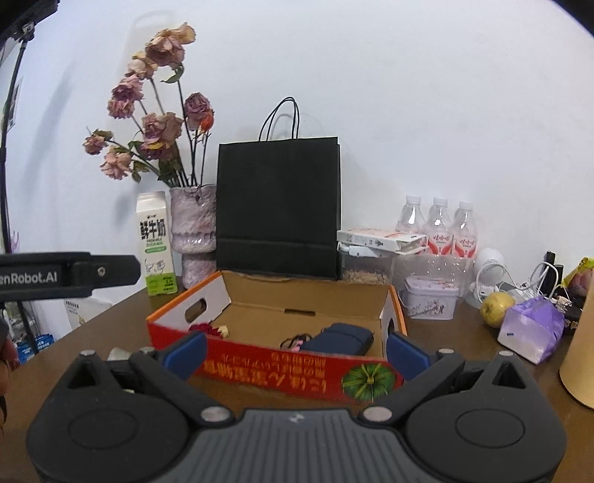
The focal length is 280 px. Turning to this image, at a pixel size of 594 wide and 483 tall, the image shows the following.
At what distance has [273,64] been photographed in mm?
532

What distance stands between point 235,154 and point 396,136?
1.136ft

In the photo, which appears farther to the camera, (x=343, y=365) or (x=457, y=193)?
(x=457, y=193)

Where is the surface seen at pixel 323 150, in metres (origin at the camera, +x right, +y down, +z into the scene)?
(0.046, -0.211, 0.462)

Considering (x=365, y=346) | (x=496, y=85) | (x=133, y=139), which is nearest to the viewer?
(x=365, y=346)

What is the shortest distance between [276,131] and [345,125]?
0.519ft

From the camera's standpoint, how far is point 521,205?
0.493 meters

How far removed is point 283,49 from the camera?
20.24 inches

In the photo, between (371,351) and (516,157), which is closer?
(371,351)

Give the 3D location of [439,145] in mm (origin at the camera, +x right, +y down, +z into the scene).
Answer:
(314, -272, 510)

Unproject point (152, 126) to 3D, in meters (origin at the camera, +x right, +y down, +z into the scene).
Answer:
(-0.270, -0.262, 0.412)

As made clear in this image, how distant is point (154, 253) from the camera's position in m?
0.561

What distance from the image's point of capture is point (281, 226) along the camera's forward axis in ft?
1.735

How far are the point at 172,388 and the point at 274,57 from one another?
713mm

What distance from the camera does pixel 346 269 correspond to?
1.775ft

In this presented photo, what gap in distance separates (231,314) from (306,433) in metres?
0.478

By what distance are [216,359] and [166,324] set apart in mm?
108

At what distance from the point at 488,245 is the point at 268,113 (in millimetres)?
607

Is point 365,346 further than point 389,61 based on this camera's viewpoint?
No

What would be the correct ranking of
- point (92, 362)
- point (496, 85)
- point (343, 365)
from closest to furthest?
point (92, 362) → point (343, 365) → point (496, 85)

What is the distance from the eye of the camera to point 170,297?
577mm

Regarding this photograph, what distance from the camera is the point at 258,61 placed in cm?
53.5

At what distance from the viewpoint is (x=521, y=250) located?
52.2 centimetres
